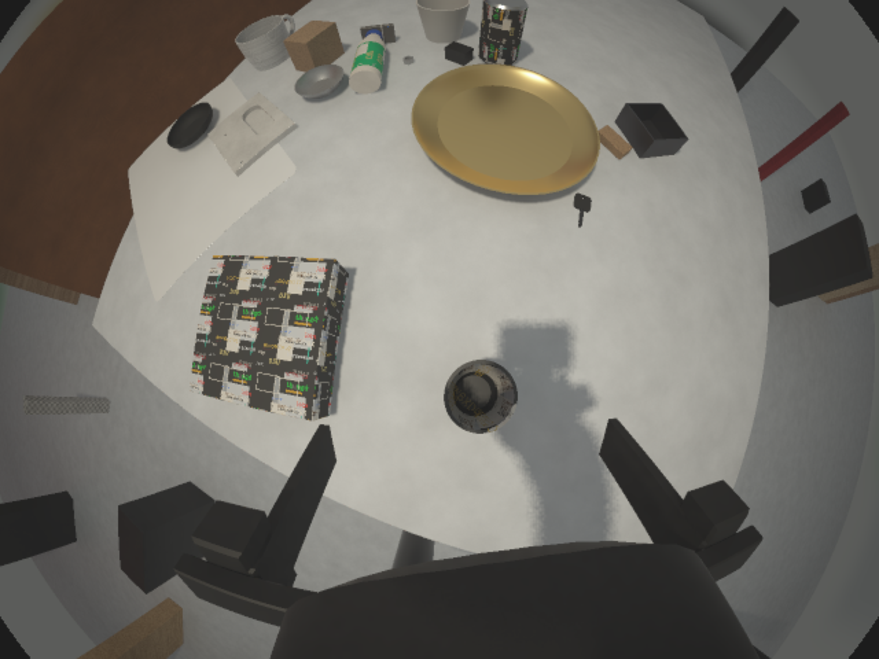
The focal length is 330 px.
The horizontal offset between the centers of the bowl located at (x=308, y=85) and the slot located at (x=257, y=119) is 11.4 cm.
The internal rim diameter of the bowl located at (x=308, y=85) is 7.9 cm.
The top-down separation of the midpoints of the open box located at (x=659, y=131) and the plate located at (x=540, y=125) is 24.0 cm.
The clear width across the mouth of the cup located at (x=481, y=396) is 5.5 cm.
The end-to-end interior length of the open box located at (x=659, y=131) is 8.2 cm.
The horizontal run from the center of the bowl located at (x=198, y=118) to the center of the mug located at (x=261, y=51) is 21.1 cm.
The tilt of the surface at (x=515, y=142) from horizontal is 0 degrees.
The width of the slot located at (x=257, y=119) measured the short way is 3.6 cm.
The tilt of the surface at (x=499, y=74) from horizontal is 32 degrees.
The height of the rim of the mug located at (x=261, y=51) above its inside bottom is 7.7 cm.
